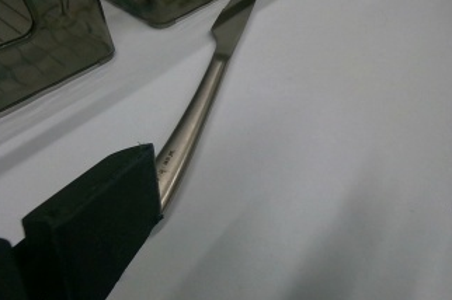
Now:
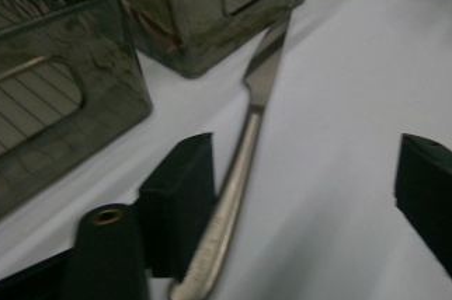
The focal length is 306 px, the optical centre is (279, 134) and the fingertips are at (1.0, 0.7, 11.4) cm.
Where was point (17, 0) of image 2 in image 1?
out of view
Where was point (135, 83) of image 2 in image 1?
[96, 24]
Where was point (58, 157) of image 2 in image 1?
[7, 90]
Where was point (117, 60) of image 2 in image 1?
out of view
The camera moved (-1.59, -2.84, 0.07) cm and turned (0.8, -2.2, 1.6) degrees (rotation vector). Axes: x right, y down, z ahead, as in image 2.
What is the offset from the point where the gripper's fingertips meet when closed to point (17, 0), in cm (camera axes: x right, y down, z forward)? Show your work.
Match in image 1: out of view, so can't triangulate
Depth by eye ≈ 21.6 cm
Right of the camera ≈ -18.7 cm
Down from the camera ≈ -9.6 cm
Offset = (right, down, depth) - fingertips = (-18.7, -9.6, 21.6) - (1.0, 0.7, 11.4) = (-19.7, -10.3, 10.2) cm
Between the fingers? no
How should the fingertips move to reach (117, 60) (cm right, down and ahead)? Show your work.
Match in image 1: out of view, so can't triangulate
Depth by eye ≈ 14.8 cm
Right of the camera = (x - centre x) · depth / focal length = (117 - 279) · 14.8 / 306 = -7.8 cm
Down from the camera = (y - centre y) · depth / focal length = (60 - 134) · 14.8 / 306 = -3.6 cm
Offset = (right, down, depth) - fingertips = (-7.8, -3.6, 14.8) - (1.0, 0.7, 11.4) = (-8.8, -4.3, 3.4) cm
Between the fingers? no
